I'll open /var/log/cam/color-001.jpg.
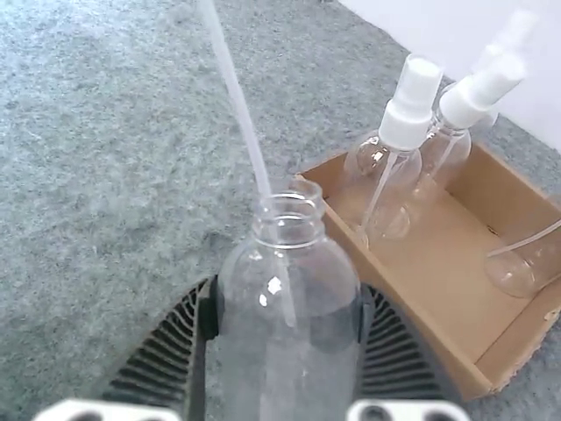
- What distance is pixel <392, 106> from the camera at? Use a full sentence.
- Pixel <392, 106> has a depth from the camera of 19.5 cm.
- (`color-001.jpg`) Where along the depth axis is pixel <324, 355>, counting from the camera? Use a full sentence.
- The camera is separated from pixel <324, 355> by 12.2 cm.
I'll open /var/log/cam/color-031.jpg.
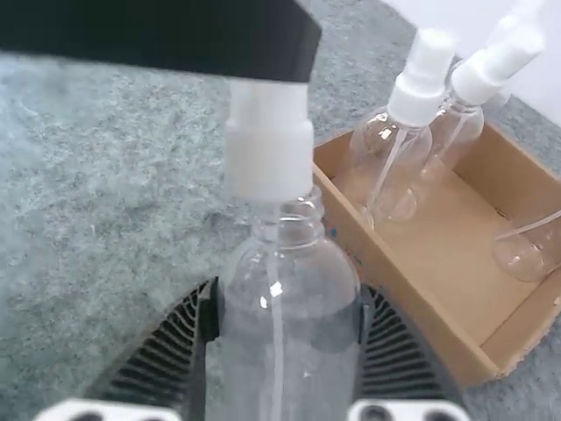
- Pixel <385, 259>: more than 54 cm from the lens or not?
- No.
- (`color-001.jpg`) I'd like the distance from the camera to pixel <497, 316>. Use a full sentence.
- Along the camera's viewing axis, pixel <497, 316> is 29.0 cm out.
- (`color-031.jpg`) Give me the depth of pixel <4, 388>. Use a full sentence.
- From the lens, pixel <4, 388> is about 19.6 cm away.
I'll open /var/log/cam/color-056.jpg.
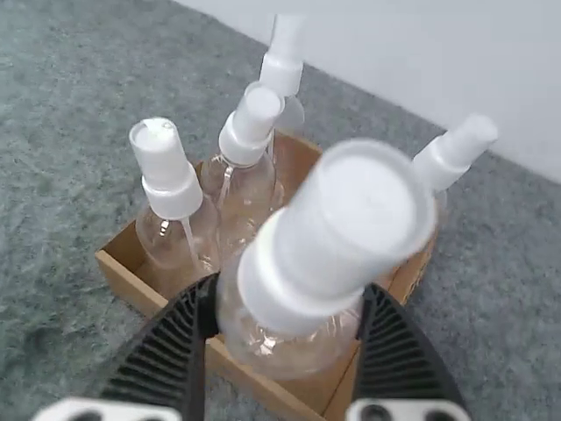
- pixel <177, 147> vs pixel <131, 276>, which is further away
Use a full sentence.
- Depth comparison of pixel <177, 147> and pixel <131, 276>: the farther is pixel <131, 276>.
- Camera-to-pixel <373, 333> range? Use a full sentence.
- The distance from the camera to pixel <373, 333> comes out to 10.1 cm.
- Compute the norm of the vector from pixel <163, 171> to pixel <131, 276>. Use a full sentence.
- The distance from pixel <163, 171> to pixel <131, 276> is 8.1 cm.
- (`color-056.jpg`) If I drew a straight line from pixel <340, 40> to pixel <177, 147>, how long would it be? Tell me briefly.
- Straight-line distance, pixel <340, 40> to pixel <177, 147>: 32.0 cm.
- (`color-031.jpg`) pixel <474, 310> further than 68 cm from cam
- No.
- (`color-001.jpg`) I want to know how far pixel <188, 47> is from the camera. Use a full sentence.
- In camera coordinates, pixel <188, 47> has a depth of 40.7 cm.
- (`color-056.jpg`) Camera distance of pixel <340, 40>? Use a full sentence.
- Pixel <340, 40> lies at roughly 42.0 cm from the camera.
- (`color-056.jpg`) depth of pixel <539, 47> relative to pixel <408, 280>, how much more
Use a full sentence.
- The difference in camera distance, pixel <539, 47> minus pixel <408, 280>, is 7.5 cm.
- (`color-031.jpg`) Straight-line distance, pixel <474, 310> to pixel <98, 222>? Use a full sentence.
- The real-world distance between pixel <474, 310> and pixel <98, 222> is approximately 26.2 cm.
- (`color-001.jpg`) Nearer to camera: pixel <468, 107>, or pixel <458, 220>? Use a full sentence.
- Of pixel <468, 107> and pixel <458, 220>, the camera is closer to pixel <468, 107>.
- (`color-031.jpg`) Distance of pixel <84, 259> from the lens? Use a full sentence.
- Pixel <84, 259> sits 24.2 cm from the camera.
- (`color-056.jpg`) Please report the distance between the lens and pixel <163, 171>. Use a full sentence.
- Relative to the camera, pixel <163, 171> sits at a depth of 16.0 cm.
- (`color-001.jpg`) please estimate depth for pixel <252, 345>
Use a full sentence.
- Pixel <252, 345> sits 12.4 cm from the camera.
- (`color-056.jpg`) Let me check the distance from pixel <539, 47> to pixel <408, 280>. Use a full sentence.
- Pixel <539, 47> and pixel <408, 280> are 24.0 cm apart.
